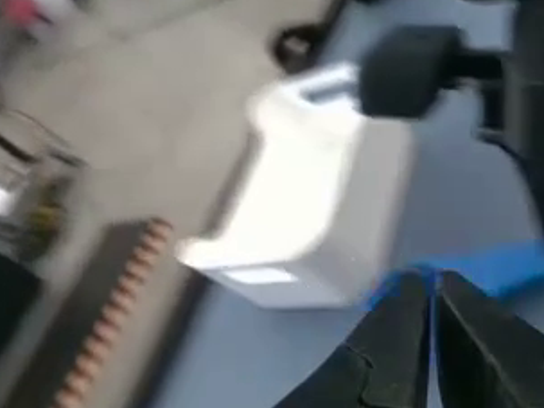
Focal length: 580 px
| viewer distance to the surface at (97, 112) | 419.9 cm |
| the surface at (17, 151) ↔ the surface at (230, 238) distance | 348.4 cm |
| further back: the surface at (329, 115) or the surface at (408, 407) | The surface at (329, 115) |
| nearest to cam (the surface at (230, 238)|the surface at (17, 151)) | The surface at (230, 238) |
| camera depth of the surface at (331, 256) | 39.9 cm |
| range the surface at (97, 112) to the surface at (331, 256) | 403.6 cm |
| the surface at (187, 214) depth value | 264.9 cm |
